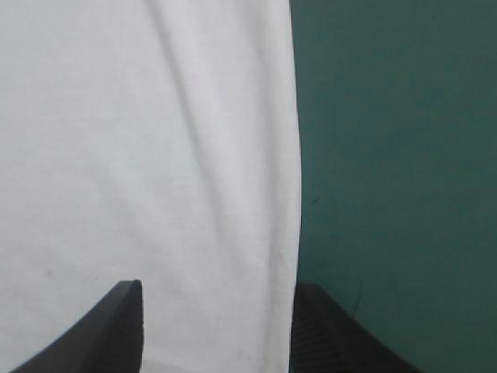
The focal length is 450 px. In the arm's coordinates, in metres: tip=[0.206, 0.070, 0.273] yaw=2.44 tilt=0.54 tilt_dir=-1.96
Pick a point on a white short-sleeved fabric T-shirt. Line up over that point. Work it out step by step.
White short-sleeved fabric T-shirt: at (111, 139)
Going straight down, the gripper lands at: (262, 285)
Offset right in the image ≈ -0.114 m
Offset up in the image ≈ 0.105 m
Image right, in the arm's axes = (cos(yaw), sin(yaw)) = (cos(2.44), sin(2.44)) = (-0.764, 0.645)
Image up, in the arm's axes = (-sin(yaw), cos(yaw)) = (-0.645, -0.764)
Move = offset right × image right + offset up × image up = -0.114 × (-0.764, 0.645) + 0.105 × (-0.645, -0.764) = (0.019, -0.154) m
Target = tip + move = (0.206, 0.070) + (0.019, -0.154) = (0.225, -0.084) m
Length of the move = √(0.019² + (-0.154)²) = 0.155 m
Lined up before the move (within 0.02 m)? 0.155 ≥ 0.02, so no
